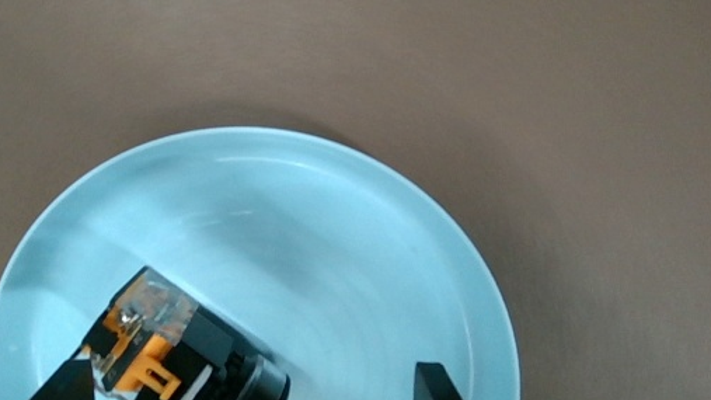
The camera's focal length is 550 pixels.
gripper to the light blue plate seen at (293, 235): go left or go right? Reply in plain English. Should be right.
the depth at the light blue plate (centimeters)? Round it. Reply in plain English. 20 centimetres from the camera.
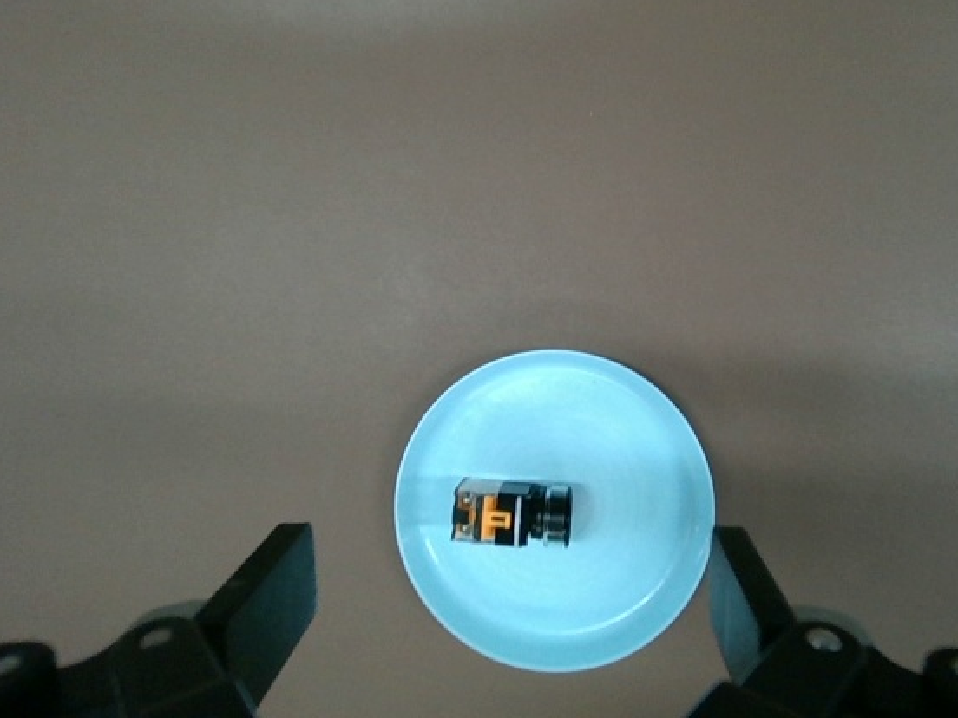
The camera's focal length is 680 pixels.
the depth at the light blue plate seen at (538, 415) (centimeters)? Round it. Reply in plain English. 41 centimetres from the camera.
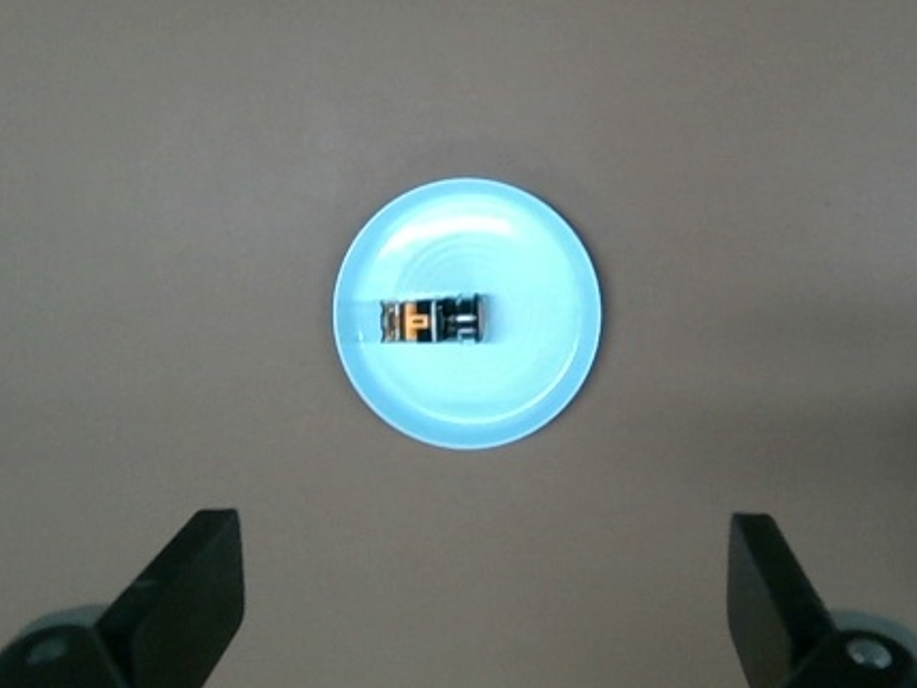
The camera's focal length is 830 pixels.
the depth at the light blue plate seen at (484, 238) (centimeters)? Round it. Reply in plain English. 58 centimetres from the camera.
